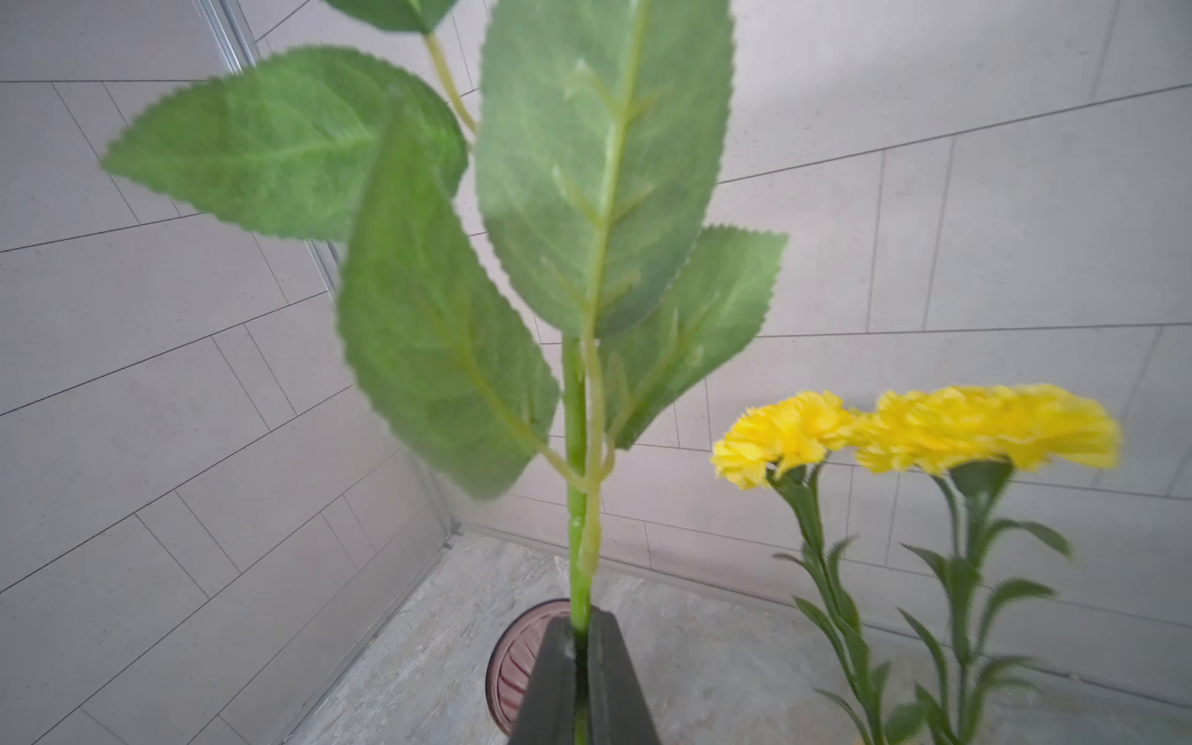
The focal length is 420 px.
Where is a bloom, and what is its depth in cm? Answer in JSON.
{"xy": [937, 430], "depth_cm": 15.9}
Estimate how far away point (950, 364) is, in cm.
32.9
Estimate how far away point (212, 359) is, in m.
0.506
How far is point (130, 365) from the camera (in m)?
0.447
